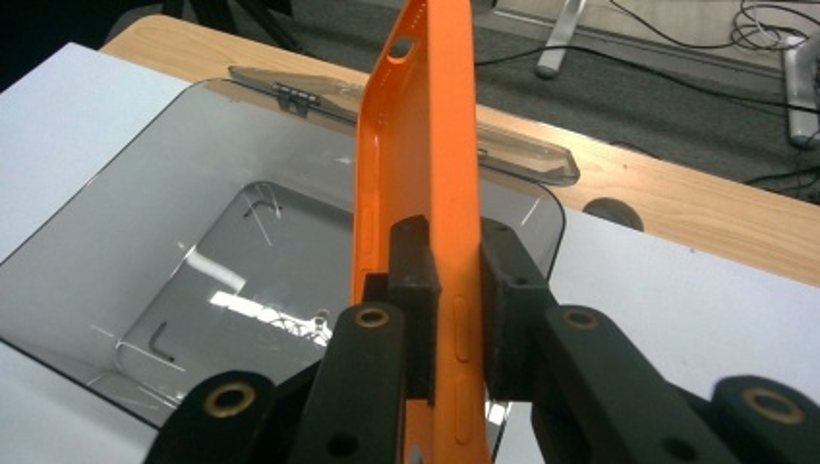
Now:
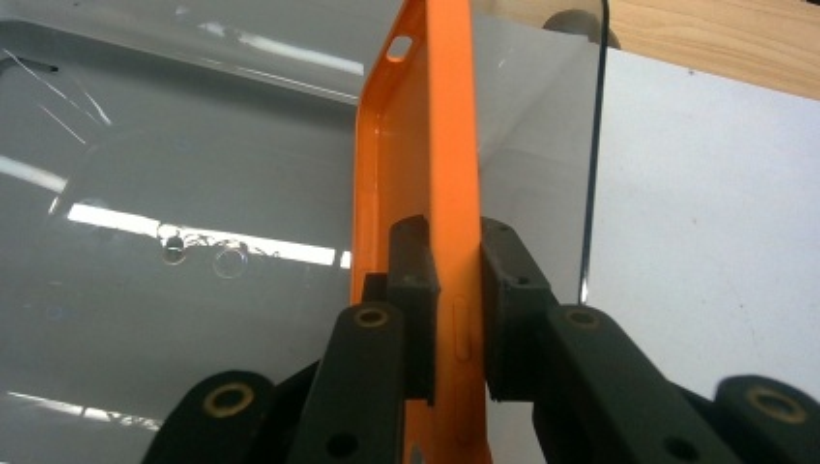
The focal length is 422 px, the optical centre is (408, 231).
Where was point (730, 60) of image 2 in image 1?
[739, 244]
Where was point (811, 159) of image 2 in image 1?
[799, 331]
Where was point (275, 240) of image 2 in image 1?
hidden
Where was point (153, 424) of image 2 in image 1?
hidden
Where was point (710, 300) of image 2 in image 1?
hidden
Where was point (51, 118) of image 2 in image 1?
[272, 234]
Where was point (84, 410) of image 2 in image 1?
hidden
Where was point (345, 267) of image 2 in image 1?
hidden
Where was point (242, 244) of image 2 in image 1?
hidden
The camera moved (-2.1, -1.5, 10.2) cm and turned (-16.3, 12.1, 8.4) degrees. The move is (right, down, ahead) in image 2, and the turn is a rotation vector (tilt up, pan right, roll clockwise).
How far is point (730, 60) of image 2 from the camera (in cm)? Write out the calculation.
In image 1: (739, 244)
Lens distortion: small
Corrected for the turn = (739, 244) rotated by (16.3, -12.1, -8.4) degrees = (615, 89)
Shift in x = 615 − 730 = -115 px
Pixels from centre = 615 − 408 = 207 px
Depth = (focal length × move right − pixels from centre × move ahead) / shift = (422 × (-2.1) − 207 × 10.2) / (-115) = (-886.2 − 2111.4) / (-115) = -2997.6 / (-115) = 26.1 cm
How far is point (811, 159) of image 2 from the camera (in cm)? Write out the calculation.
In image 1: (799, 331)
Lens distortion: small
Corrected for the turn = (799, 331) rotated by (16.3, -12.1, -8.4) degrees = (657, 160)
Shift in x = 657 − 811 = -154 px
Pixels from centre = 657 − 408 = 249 px
Depth = (focal length × move right − pixels from centre × move ahead) / shift = (422 × (-2.1) − 249 × 10.2) / (-154) = (-886.2 − 2539.8) / (-154) = -3426 / (-154) = 22.2 cm
